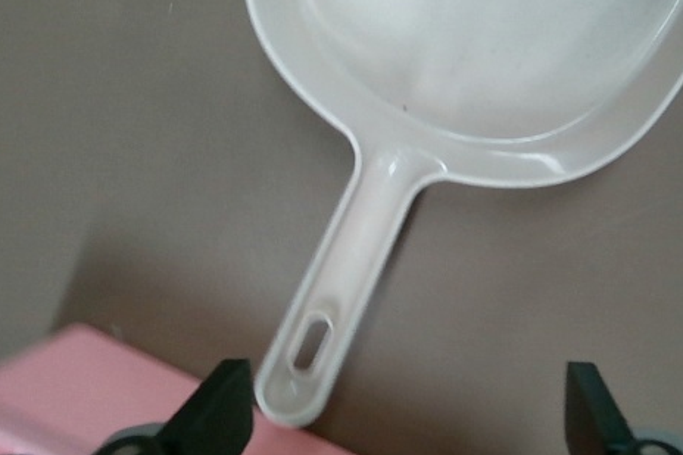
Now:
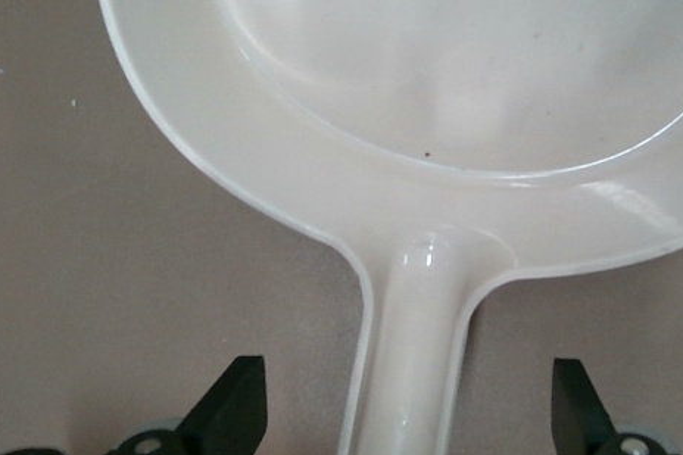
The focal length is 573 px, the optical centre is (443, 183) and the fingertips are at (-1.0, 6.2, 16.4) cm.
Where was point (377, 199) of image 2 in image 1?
[368, 125]
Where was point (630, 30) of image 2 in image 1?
[551, 63]
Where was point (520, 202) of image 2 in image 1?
[457, 152]
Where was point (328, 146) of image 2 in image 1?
[343, 85]
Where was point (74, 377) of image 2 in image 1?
[101, 208]
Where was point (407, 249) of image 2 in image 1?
[383, 153]
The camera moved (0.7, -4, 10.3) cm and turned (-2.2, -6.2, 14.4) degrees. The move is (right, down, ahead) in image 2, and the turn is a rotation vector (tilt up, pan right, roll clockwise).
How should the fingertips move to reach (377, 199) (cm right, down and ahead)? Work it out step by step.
In image 1: (368, 125)
Lens distortion: small
Corrected for the turn = (368, 125) rotated by (2.2, 6.2, -14.4) degrees = (415, 116)
Disparity in y = 116 - 199 = -83 px
Pixels from centre = 116 - 183 = -67 px
Depth = (focal length * move down - pixels from centre * move ahead) / disparity = (573 * (-4) - (-67) * 10.3) / (-83) = (-2292 - (-690.1)) / (-83) = -1601.9 / (-83) = 19.3 cm
Right of the camera = (x - centre x) * depth / focal length = (377 - 443) * 19.3 / 573 = -2.2 cm
Down from the camera = (y - centre y) * depth / focal length = (199 - 183) * 19.3 / 573 = 0.5 cm
Offset = (right, down, depth) - fingertips = (-2.2, 0.5, 19.3) - (-1.0, 6.2, 16.4) = (-1.2, -5.7, 2.9) cm
Between the fingers? no
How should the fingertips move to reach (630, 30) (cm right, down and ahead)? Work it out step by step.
In image 1: (551, 63)
Lens distortion: small
Corrected for the turn = (551, 63) rotated by (2.2, 6.2, -14.4) degrees = (580, 5)
Disparity in x = 580 - 630 = -50 px
Pixels from centre = 580 - 443 = 137 px
Depth = (focal length * move right - pixels from centre * move ahead) / disparity = (573 * 0.7 - 137 * 10.3) / (-50) = (401.1 - 1411.1) / (-50) = -1010 / (-50) = 20.2 cm
Right of the camera = (x - centre x) * depth / focal length = (630 - 443) * 20.2 / 573 = 6.6 cm
Down from the camera = (y - centre y) * depth / focal length = (30 - 183) * 20.2 / 573 = -5.4 cm
Offset = (right, down, depth) - fingertips = (6.6, -5.4, 20.2) - (-1.0, 6.2, 16.4) = (7.6, -11.6, 3.8) cm
Between the fingers? no
